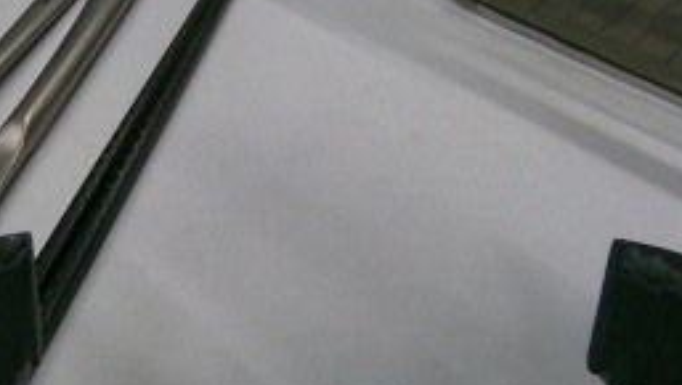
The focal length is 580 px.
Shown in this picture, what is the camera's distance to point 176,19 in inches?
7.47

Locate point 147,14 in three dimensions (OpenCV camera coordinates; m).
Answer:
(-0.066, -0.061, 0.192)

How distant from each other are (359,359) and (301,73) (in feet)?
0.296

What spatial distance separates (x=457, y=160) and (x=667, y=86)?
6.3cm

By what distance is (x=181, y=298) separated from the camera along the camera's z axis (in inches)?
5.08

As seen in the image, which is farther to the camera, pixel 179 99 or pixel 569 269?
pixel 179 99

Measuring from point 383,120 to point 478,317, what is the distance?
0.200 ft

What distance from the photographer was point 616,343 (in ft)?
0.286

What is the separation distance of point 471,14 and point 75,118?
0.128m

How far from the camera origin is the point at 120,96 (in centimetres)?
16.8

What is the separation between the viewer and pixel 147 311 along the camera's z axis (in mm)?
127

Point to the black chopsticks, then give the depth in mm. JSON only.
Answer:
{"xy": [147, 115], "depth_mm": 160}

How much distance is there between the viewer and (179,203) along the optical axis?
145 mm

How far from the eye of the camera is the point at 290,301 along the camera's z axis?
130 millimetres

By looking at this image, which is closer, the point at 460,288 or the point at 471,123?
the point at 460,288

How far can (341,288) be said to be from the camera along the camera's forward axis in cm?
13.3

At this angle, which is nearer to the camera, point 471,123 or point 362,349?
point 362,349

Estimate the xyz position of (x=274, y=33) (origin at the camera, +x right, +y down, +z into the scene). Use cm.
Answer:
(-2.2, -5.1, 18.7)
